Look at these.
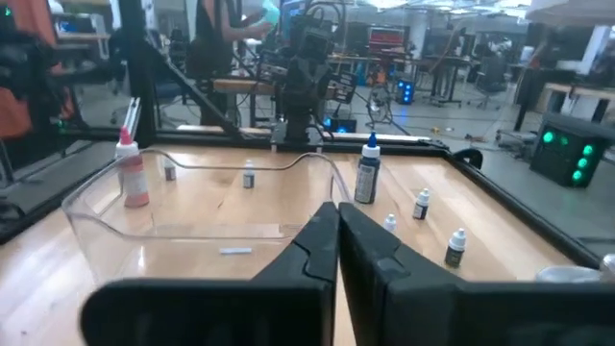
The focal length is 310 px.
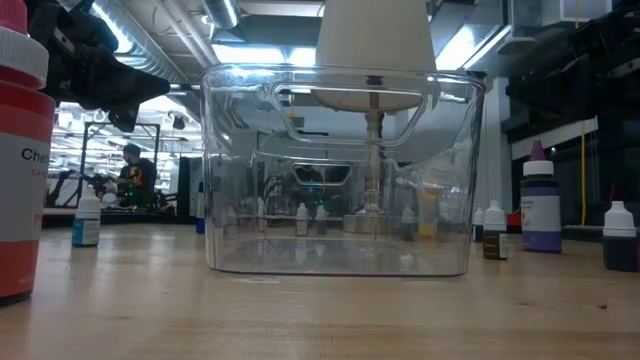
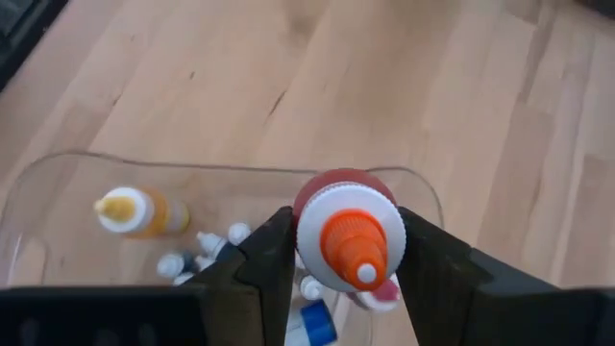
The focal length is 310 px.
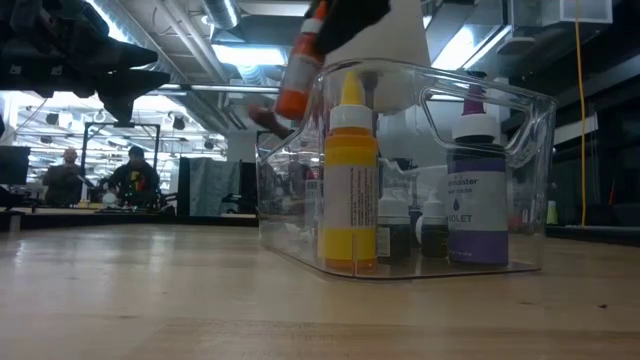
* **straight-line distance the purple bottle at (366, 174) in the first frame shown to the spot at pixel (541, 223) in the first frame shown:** 264 mm
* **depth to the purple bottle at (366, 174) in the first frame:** 498 mm
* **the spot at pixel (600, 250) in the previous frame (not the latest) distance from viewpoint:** 326 mm
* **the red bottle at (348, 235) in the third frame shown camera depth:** 72 mm
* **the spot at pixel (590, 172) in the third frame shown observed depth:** 343 mm
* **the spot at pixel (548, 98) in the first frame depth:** 3532 mm
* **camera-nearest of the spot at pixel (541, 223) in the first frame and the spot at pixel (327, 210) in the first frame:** the spot at pixel (327, 210) in the first frame
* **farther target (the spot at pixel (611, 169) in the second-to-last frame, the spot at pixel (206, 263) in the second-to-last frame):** the spot at pixel (611, 169) in the second-to-last frame
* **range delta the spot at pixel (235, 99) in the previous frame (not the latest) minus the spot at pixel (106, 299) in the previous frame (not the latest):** 275 mm
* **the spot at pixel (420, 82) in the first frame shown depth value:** 4567 mm
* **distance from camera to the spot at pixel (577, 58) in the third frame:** 371 mm
